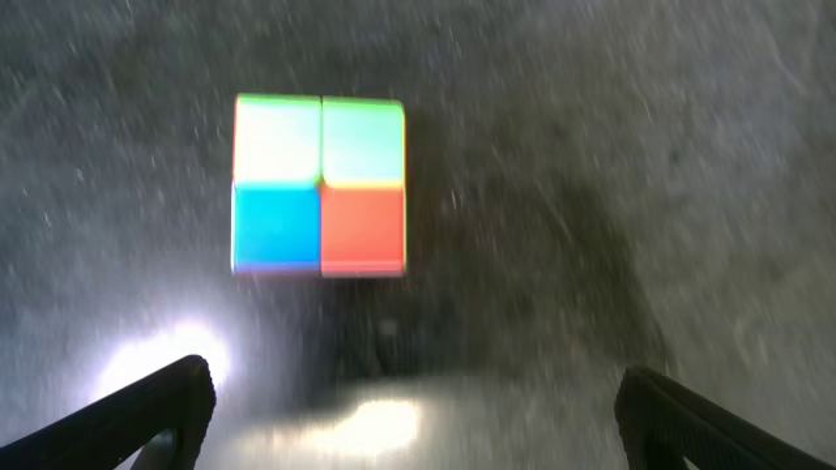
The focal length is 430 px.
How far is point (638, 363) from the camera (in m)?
0.185
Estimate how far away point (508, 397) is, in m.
0.176
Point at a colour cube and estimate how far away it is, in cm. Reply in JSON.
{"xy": [320, 152], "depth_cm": 12.3}
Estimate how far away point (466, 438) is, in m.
0.172
